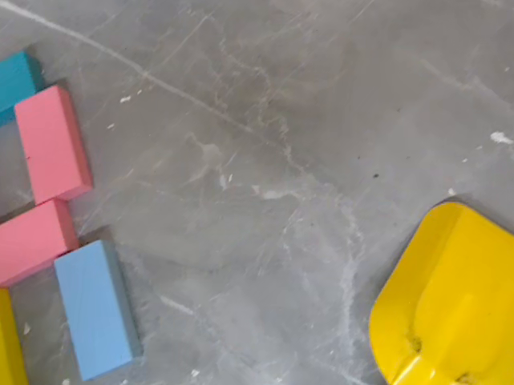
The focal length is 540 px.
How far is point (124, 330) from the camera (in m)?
0.277
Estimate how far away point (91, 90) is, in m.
0.332
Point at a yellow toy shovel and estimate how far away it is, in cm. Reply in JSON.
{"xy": [459, 315], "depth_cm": 24.2}
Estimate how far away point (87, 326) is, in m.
0.281
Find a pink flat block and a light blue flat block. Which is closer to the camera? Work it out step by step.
Pink flat block: pixel (54, 144), depth ~ 31.1 cm
Light blue flat block: pixel (97, 307), depth ~ 28.2 cm
Compare the depths: 28.2 < 31.1
Closer: light blue flat block
